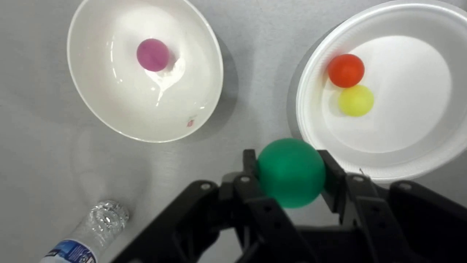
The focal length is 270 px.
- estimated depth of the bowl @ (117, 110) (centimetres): 34
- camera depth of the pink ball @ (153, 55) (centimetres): 32
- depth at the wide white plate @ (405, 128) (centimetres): 35
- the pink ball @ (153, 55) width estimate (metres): 0.04
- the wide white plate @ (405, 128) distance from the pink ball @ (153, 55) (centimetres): 33
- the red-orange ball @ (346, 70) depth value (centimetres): 30
